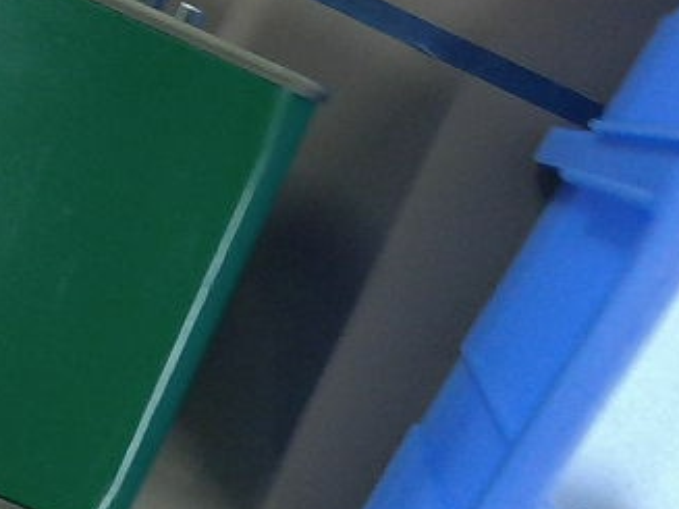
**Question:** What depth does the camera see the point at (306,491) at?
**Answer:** 36.9 centimeters

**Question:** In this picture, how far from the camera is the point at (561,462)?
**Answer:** 22.3 centimeters

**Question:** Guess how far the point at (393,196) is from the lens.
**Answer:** 35.2 centimeters

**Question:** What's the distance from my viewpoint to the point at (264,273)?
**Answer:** 35.5 centimeters

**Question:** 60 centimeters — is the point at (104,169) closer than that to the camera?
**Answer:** yes

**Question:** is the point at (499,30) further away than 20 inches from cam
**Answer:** no

